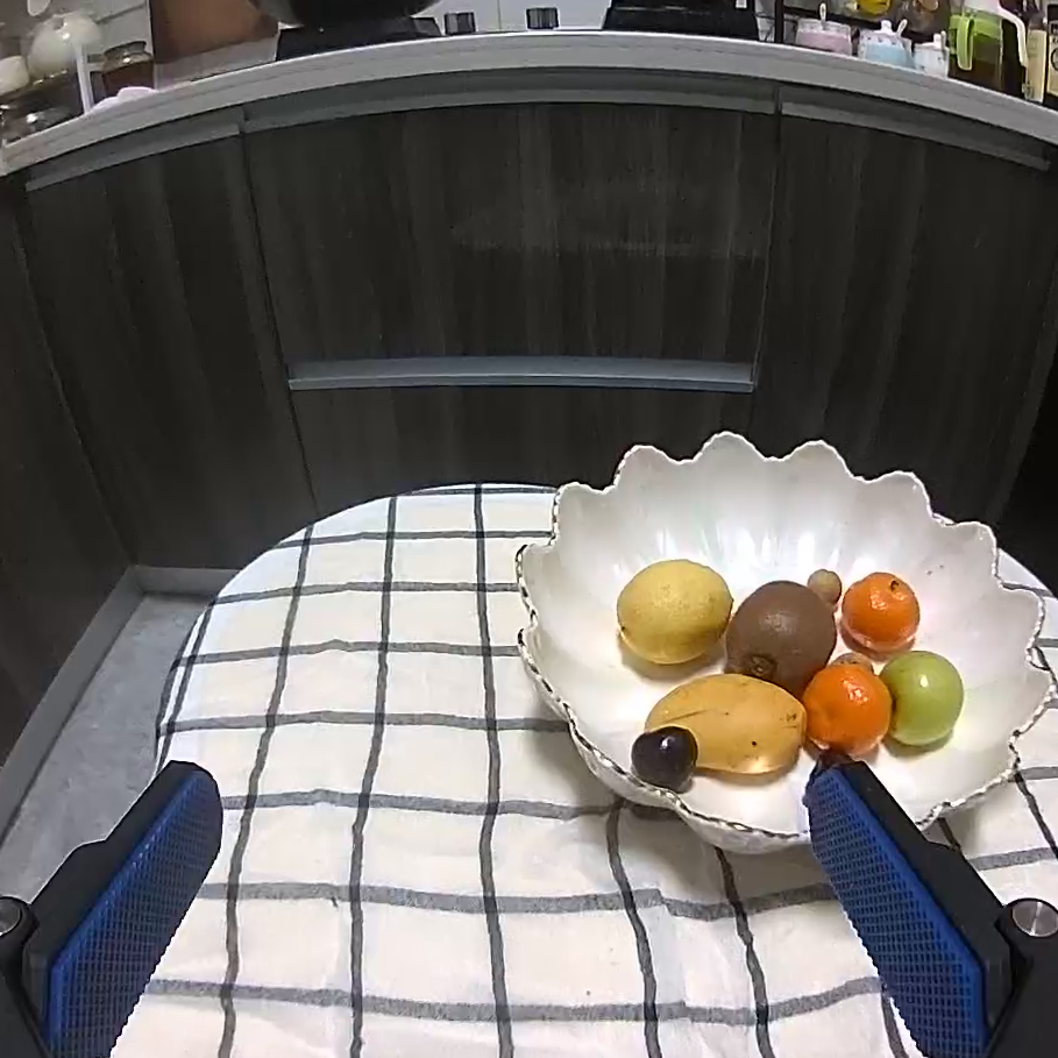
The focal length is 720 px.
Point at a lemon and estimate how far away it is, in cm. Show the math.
Location: (675, 605)
Opposite edges: (616, 611), (731, 611)
Size in pixels = 731 − 616 = 115 px
Actual size ≈ 6.0 cm
Distance from the camera = focal length × actual size ÷ size in pixels = 720 × 6.0 ÷ 115 = 37.6 cm
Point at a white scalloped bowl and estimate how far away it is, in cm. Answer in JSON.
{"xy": [740, 511], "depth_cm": 44.7}
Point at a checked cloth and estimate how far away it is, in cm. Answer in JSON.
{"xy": [462, 1021], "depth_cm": 24.6}
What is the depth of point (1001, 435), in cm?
81.2
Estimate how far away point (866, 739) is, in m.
0.306
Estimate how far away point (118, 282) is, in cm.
79.2
